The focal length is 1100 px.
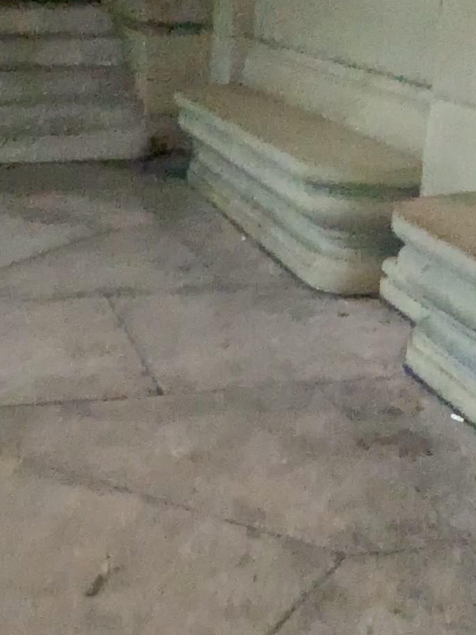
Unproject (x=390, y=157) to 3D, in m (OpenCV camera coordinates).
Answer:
(0.56, -0.59, 4.18)

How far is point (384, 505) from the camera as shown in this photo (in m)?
2.59

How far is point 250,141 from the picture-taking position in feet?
16.0

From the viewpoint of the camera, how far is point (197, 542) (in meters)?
2.40

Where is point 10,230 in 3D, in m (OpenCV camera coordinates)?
(-1.02, -0.40, 4.94)

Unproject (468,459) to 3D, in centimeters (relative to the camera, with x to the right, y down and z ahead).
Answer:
(59, 36, 285)

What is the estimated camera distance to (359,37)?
15.9 ft

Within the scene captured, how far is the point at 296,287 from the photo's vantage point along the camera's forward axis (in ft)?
13.9

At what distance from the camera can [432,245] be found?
3.14 m

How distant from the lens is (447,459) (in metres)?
2.84

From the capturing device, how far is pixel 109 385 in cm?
323

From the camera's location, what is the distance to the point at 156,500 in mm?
2575

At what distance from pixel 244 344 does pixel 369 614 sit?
1571 mm
